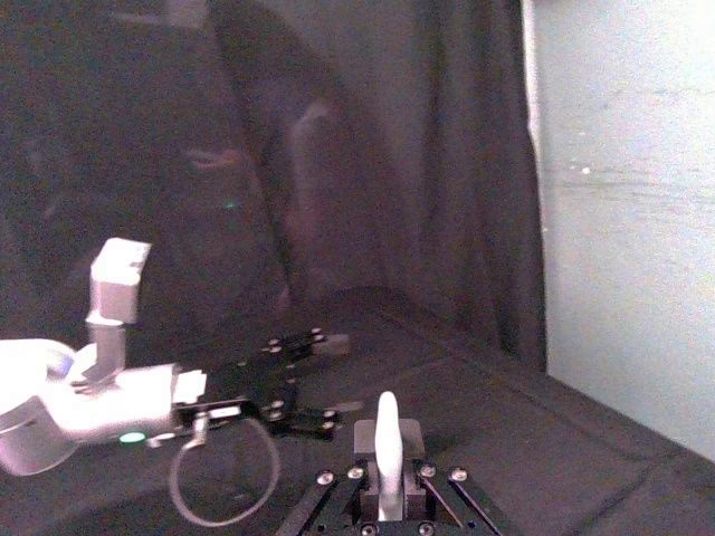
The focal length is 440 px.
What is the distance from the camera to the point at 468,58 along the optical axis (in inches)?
28.72

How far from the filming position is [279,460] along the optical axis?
452 mm

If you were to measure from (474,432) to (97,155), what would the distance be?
0.656m

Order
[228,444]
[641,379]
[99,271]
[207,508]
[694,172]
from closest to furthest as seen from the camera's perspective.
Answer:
[99,271]
[207,508]
[228,444]
[694,172]
[641,379]

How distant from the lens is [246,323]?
775mm

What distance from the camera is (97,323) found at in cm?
28.6

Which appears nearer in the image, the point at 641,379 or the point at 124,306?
the point at 124,306

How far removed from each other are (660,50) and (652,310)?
14.76 inches

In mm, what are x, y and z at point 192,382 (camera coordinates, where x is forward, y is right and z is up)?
(372, -139, -97)

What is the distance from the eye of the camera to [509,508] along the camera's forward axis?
0.368 m

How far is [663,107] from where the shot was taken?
1.901 feet

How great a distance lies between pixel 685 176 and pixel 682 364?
0.951 feet

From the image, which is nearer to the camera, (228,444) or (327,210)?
(228,444)

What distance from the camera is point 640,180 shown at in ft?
2.089

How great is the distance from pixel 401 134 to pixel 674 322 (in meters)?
0.522

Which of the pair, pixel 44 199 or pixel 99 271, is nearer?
pixel 99 271

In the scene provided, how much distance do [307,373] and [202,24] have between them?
538 mm

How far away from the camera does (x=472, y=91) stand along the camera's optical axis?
2.454 ft

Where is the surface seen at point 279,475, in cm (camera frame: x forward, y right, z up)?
(43.4, -7.6, -20.5)

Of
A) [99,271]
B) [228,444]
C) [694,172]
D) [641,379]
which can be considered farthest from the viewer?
[641,379]

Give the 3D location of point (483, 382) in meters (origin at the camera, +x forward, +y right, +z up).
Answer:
(0.521, 0.150, -0.135)

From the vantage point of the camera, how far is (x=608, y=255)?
28.41 inches

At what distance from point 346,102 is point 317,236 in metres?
0.235
